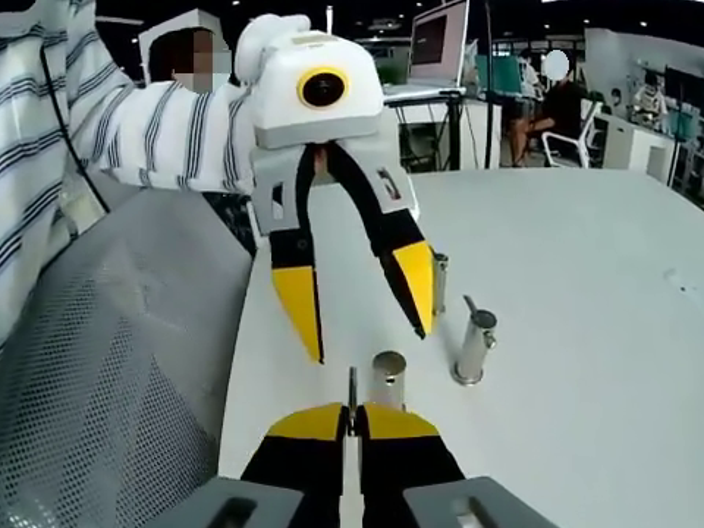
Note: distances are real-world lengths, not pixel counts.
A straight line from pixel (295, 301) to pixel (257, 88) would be 12 cm long.
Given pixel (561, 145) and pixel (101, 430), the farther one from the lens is pixel (561, 145).
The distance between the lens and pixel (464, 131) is 185 cm.
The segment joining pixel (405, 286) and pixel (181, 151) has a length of 23 cm.
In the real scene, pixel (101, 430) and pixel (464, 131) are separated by 219 cm, point to point.
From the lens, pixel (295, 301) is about 15 cm away.
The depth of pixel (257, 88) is 15 cm.
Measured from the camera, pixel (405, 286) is 16 cm away.
